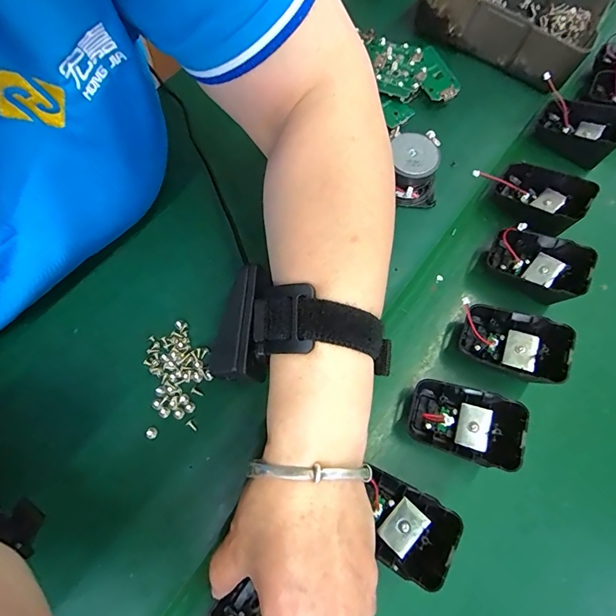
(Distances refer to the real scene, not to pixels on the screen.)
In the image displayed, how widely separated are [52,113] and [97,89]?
0.98 inches

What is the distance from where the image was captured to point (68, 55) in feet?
0.578

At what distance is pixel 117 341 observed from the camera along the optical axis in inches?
11.00

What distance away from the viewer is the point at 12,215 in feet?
0.714

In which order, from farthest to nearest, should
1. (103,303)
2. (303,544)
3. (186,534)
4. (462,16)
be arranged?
(462,16), (103,303), (186,534), (303,544)

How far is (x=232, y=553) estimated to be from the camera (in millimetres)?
199

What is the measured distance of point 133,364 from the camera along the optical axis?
274 millimetres

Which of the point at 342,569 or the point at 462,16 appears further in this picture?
the point at 462,16

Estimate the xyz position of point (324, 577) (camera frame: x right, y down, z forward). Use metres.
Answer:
(0.007, 0.117, 0.169)

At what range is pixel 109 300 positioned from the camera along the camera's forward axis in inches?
11.50

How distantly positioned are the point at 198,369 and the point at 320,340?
124mm

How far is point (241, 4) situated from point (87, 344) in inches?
9.15

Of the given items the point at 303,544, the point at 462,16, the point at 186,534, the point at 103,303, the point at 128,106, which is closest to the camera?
the point at 303,544

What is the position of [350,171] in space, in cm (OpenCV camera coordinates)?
(2.1, -6.8, 19.4)

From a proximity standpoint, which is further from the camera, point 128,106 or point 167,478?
point 167,478

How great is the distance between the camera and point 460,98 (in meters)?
0.366

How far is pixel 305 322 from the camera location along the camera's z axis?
7.34 inches

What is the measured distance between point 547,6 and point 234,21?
0.410 m

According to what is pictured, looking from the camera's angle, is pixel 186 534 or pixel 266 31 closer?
pixel 266 31

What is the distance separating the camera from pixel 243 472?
0.831 ft

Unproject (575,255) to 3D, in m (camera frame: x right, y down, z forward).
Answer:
(0.202, -0.040, 0.293)

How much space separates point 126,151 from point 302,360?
0.165 m

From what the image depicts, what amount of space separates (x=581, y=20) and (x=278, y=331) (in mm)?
470
